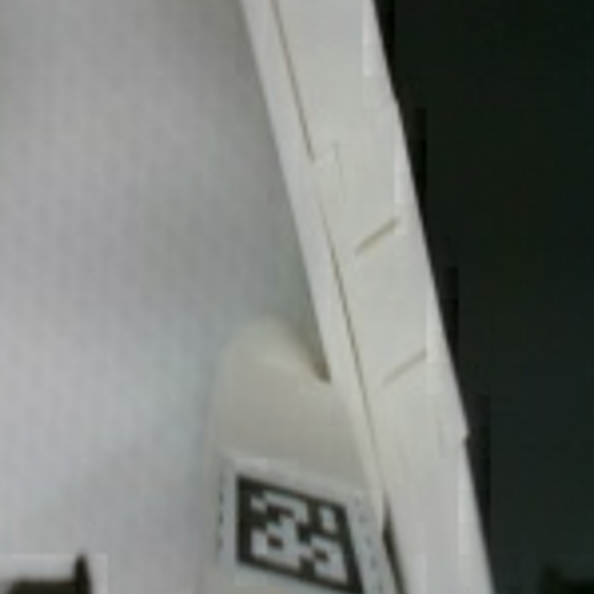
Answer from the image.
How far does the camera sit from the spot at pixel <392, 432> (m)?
about 0.158 m
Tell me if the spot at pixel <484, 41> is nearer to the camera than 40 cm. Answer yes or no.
yes
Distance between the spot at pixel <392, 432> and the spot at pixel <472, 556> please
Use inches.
about 1.1 in
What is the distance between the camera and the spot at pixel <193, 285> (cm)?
about 17.6 cm
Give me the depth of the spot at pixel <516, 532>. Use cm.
about 19.5 cm
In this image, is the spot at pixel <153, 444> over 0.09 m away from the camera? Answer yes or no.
yes
